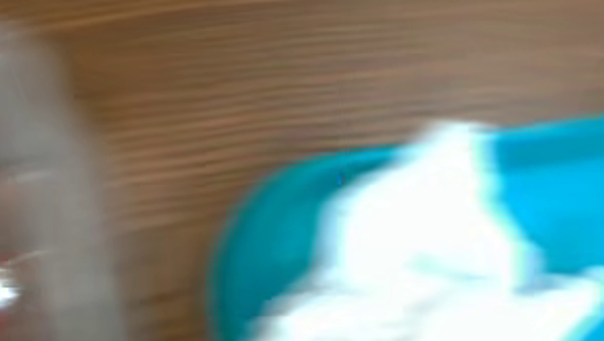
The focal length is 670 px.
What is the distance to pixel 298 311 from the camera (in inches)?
9.13

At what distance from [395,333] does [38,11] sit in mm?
195

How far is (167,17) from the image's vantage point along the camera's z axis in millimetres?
279

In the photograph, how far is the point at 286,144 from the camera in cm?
26.7

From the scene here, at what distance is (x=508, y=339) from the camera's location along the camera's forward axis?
0.225m

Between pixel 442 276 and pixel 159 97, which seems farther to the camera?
pixel 159 97

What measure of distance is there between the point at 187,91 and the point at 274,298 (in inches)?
3.55

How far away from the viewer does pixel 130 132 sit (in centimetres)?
27.1

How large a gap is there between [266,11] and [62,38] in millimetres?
84

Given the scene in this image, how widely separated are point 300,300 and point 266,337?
1.7cm

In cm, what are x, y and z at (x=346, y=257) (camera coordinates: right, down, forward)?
(1.6, 3.1, 24.0)

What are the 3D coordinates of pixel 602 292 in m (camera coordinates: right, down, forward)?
(0.115, 0.047, 0.250)

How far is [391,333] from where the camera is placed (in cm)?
22.5

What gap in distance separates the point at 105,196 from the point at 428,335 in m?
0.135

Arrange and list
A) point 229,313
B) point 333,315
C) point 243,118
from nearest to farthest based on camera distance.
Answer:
point 333,315 → point 229,313 → point 243,118

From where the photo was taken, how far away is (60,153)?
26.7cm

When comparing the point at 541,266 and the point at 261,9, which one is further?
the point at 261,9

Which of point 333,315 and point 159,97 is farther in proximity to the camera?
point 159,97

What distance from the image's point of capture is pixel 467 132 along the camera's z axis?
0.787ft

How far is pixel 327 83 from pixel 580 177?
0.352 feet

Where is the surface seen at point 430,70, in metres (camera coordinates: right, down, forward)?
(0.053, -0.041, 0.270)

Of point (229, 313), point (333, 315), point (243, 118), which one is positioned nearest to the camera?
point (333, 315)

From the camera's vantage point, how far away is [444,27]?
0.273m
